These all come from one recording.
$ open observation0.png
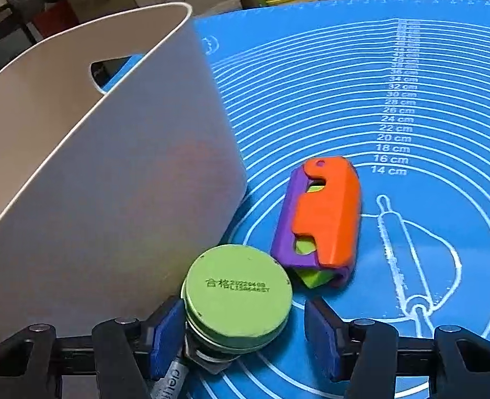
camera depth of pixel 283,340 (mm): 171
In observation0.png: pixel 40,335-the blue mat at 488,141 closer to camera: pixel 40,335
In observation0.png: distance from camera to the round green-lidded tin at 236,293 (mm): 146
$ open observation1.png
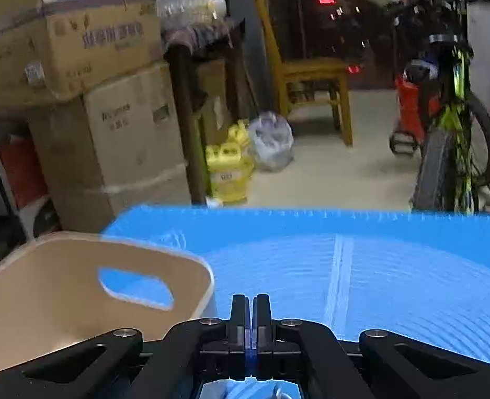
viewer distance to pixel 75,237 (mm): 320
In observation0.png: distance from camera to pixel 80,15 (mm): 892
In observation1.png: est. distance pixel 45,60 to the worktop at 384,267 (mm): 772
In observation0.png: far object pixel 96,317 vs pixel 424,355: pixel 96,317
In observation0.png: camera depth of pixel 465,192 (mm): 188
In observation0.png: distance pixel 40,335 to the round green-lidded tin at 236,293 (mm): 79
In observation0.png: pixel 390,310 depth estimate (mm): 162
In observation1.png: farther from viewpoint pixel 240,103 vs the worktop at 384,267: pixel 240,103
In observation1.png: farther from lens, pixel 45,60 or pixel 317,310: pixel 45,60
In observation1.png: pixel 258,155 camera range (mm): 1758
